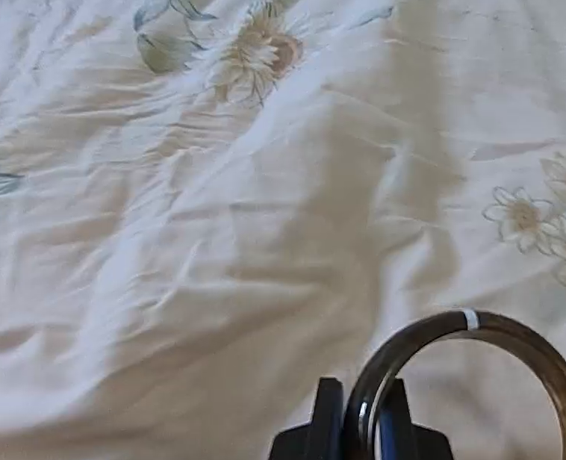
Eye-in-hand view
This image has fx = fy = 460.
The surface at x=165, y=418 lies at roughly 5.4 in from the camera.
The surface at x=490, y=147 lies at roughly 9.2 in from the camera.
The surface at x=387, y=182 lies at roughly 8.0 in from the camera.
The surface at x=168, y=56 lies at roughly 12.4 in from the camera.
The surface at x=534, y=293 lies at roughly 6.8 in from the camera.
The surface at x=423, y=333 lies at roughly 4.5 in from the camera.
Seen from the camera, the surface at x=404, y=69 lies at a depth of 10.3 in.
